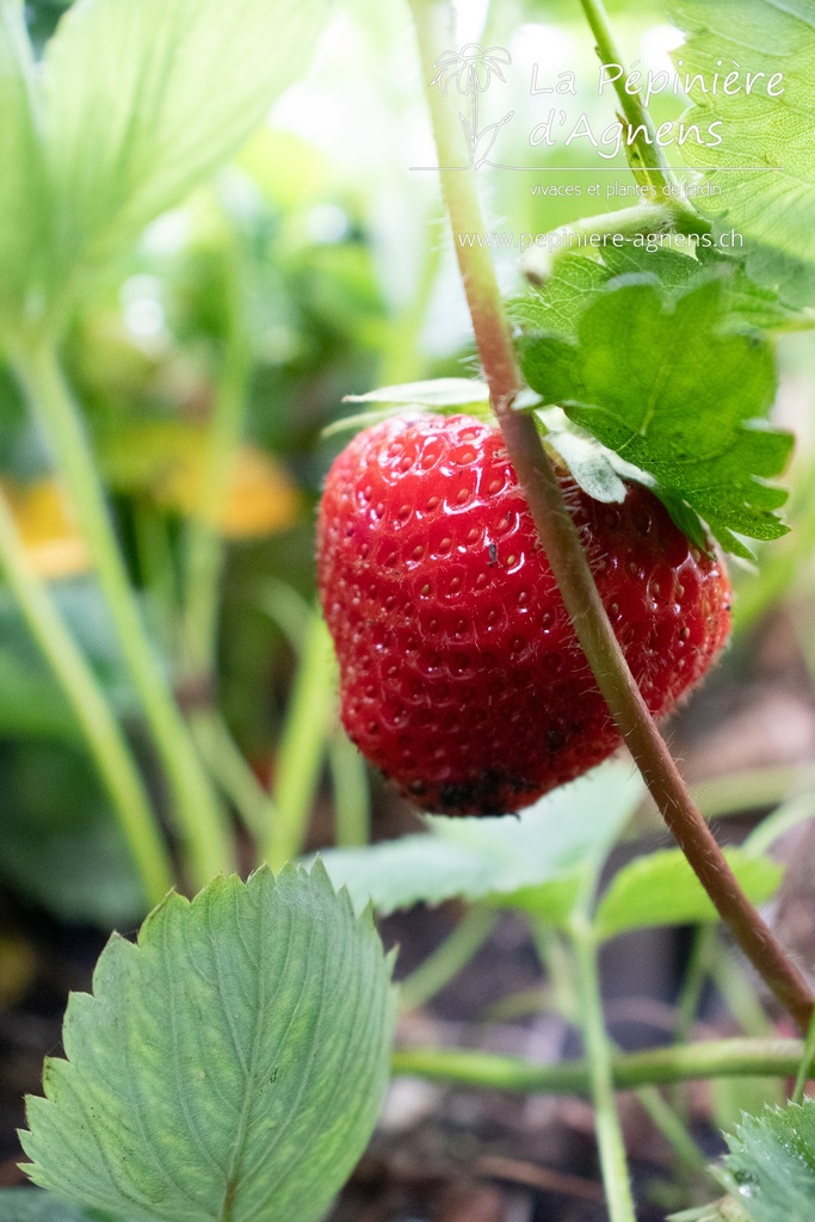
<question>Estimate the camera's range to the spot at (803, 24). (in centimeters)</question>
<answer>10.1</answer>
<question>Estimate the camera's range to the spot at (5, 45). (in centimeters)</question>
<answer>13.0</answer>
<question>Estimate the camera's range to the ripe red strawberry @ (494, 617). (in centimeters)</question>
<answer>11.2</answer>
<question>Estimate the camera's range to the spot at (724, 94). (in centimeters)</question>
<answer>10.3</answer>
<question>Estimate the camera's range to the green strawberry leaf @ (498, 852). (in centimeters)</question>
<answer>16.9</answer>
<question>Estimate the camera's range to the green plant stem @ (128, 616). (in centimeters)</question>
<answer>18.5</answer>
